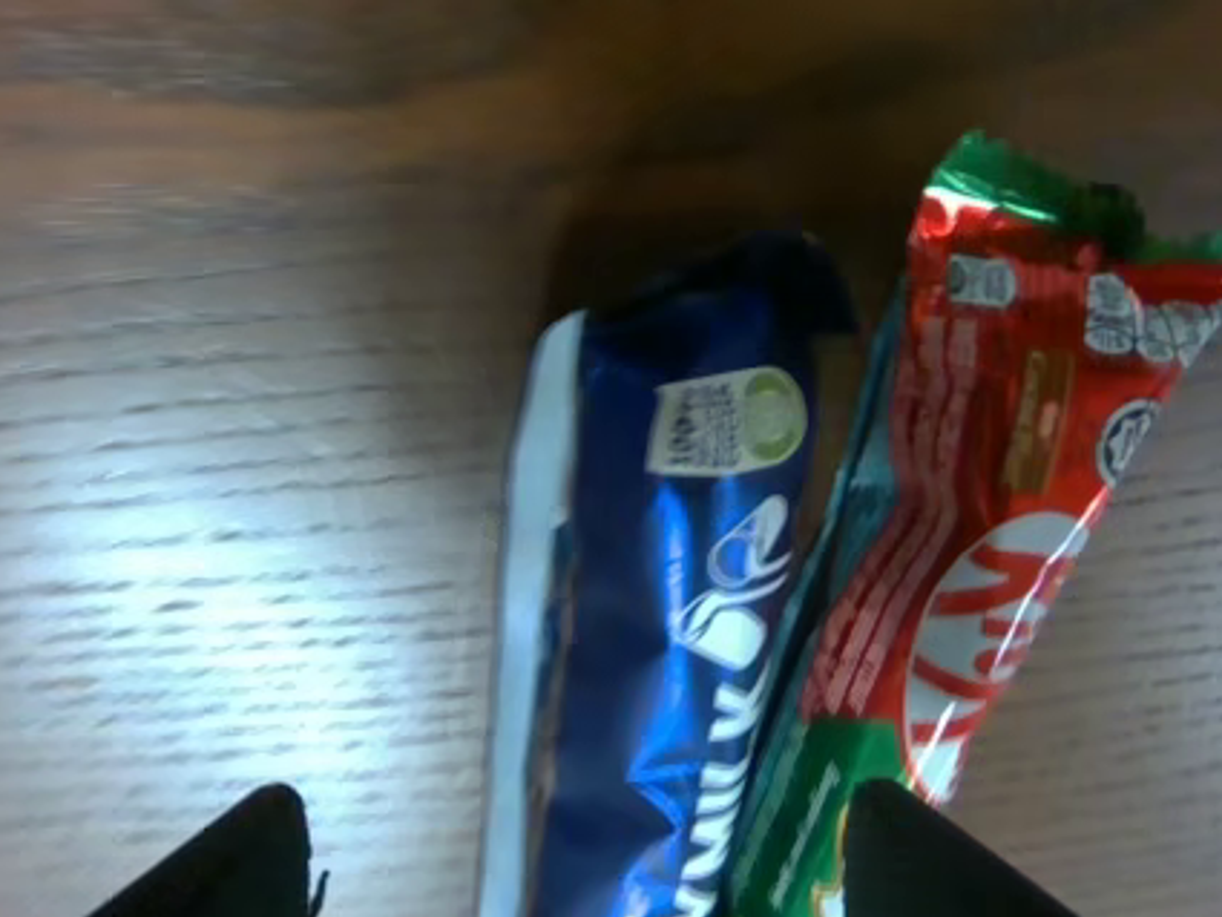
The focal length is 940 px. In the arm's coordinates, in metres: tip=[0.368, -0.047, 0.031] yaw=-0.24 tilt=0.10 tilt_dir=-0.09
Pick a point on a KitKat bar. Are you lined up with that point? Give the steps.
KitKat bar: at (1062, 311)
Spot straight below the gripper: (543, 710)
Error right in the picture ≈ 0.050 m
Error up in the picture ≈ 0.051 m
Picture right, in the arm's axes = (cos(yaw), sin(yaw)) = (cos(-0.24), sin(-0.24)) = (0.971, -0.238)
Picture up, in the arm's axes = (-sin(yaw), cos(yaw)) = (0.238, 0.971)
Move = error right · picture right + error up · picture up = 0.050 · (0.971, -0.238) + 0.051 · (0.238, 0.971) = (0.061, 0.038) m
Target = tip + move = (0.368, -0.047) + (0.061, 0.038) = (0.429, -0.009) m
Length of the move = √(0.061² + 0.038²) = 0.072 m
Lined up (within 0.02 m)? 0.072 ≥ 0.02, so no
